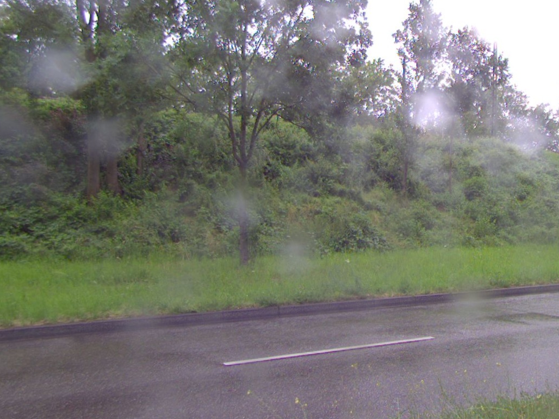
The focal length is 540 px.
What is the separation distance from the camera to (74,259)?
14300 mm

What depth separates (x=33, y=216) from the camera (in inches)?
647

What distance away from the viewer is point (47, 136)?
20.0 metres

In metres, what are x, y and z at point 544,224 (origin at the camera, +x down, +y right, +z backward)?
(0.65, 11.57, -22.09)

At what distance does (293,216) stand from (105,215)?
634cm

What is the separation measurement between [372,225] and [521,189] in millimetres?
12565

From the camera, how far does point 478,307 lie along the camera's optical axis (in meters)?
12.1

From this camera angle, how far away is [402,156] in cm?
2315

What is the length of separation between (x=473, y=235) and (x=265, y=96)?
12037mm

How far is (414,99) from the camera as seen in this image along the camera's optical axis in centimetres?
2315

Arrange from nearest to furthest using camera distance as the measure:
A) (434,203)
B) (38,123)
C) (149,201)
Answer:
1. (149,201)
2. (38,123)
3. (434,203)

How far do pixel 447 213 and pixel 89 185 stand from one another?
13.7 metres

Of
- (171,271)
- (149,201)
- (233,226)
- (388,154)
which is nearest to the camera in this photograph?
(171,271)

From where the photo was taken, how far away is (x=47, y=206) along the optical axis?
1660 centimetres

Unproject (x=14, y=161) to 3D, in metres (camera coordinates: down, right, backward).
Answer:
(-1.49, -8.41, -18.79)

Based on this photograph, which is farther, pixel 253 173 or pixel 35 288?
pixel 253 173

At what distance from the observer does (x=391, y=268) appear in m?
13.3

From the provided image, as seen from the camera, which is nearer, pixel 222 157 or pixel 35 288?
pixel 35 288

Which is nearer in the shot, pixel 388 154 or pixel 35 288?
pixel 35 288

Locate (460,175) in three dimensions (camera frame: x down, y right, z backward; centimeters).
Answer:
(-170, 946, -2701)

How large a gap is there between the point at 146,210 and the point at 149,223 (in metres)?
0.62

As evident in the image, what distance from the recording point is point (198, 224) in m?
16.9

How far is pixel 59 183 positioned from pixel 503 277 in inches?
555
